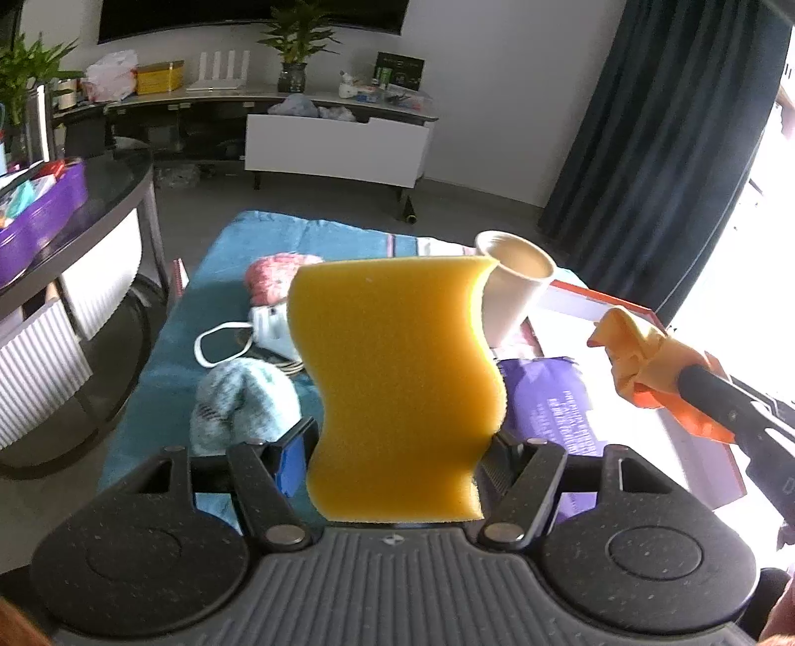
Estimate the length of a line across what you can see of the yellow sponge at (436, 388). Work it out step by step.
Actual span ~ 5.6 cm
Edges: (321, 397), (503, 384)
Apparent span = sqrt((503 - 321)**2 + (397 - 384)**2) = 182 px
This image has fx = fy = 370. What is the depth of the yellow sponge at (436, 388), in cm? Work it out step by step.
Distance from the camera = focal length * actual span / apparent span = 370 * 5.6 / 182 = 11.4 cm
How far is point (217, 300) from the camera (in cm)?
35.2
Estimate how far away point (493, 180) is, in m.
1.58
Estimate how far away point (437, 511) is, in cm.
11.5
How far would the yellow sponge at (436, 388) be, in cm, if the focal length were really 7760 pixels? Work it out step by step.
Distance from the camera = focal length * actual span / apparent span = 7760 * 5.6 / 182 = 238.8 cm
